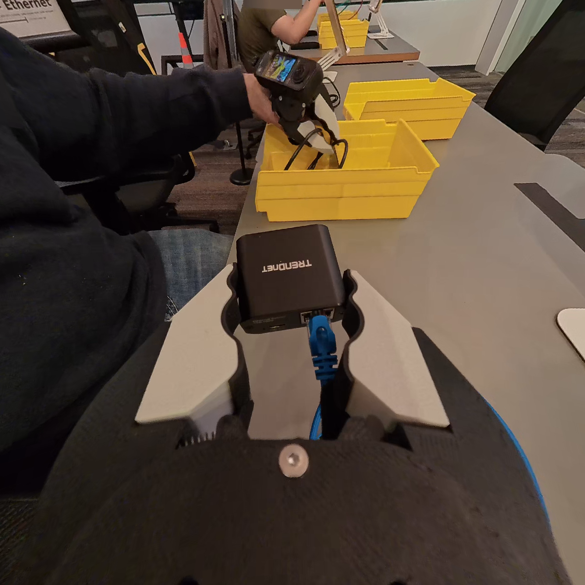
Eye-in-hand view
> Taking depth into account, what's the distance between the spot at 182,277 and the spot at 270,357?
0.201 m
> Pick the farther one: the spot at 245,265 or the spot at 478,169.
the spot at 478,169
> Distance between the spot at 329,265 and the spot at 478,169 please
0.671 m
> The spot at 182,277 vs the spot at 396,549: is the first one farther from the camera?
yep
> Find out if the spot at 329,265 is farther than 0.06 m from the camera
yep
